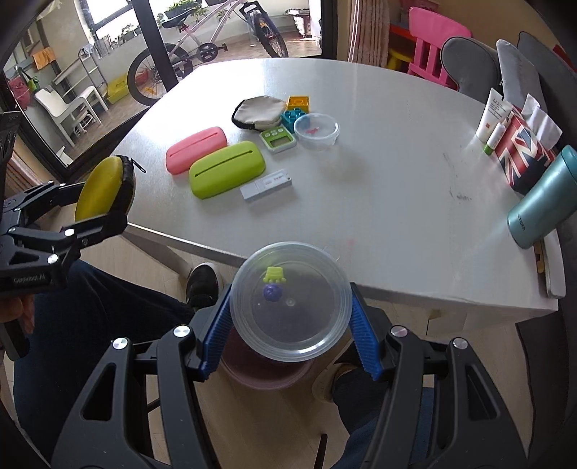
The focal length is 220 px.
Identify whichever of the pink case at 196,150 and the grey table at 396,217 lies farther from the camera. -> The pink case
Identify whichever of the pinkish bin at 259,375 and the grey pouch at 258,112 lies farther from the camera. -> The pinkish bin
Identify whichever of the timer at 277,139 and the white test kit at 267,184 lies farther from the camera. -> The timer
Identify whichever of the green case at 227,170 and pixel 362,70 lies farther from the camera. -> Pixel 362,70
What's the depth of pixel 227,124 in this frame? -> 32.3 centimeters
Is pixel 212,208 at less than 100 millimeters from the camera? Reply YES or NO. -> NO
